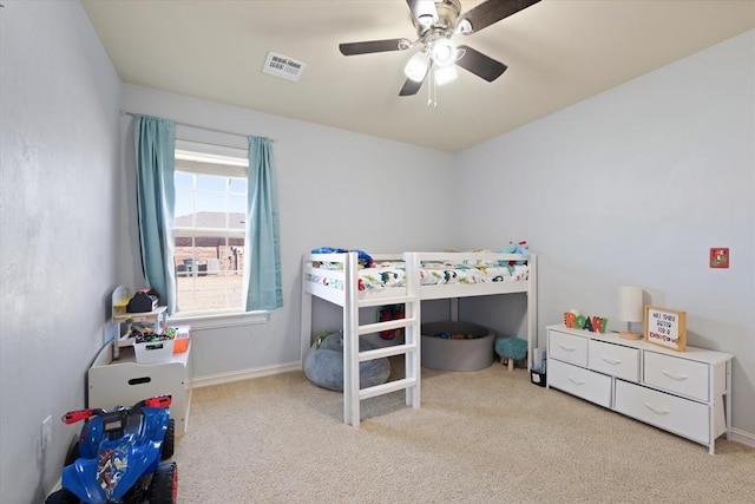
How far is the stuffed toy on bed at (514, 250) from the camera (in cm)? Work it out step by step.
Edges: (502, 251), (529, 251)
Real size ≈ 27.2 cm
Apparent size = 529 − 502 = 27 px
Focal length ≈ 330 px
Distance from the camera = focal length × real size ÷ apparent size = 330 × 27.2 ÷ 27 = 332.4 cm
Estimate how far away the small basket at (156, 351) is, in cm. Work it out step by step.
Edges: (134, 354), (173, 350)
Real size ≈ 23.4 cm
Apparent size = √((173 − 134)² + (354 − 350)²) = 39 px
Distance from the camera = focal length × real size ÷ apparent size = 330 × 23.4 ÷ 39 = 198.0 cm
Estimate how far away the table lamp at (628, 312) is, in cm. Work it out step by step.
Edges: (630, 285), (630, 339)
Real size ≈ 39.0 cm
Apparent size = 339 − 285 = 54 px
Distance from the camera = focal length × real size ÷ apparent size = 330 × 39.0 ÷ 54 = 238.3 cm
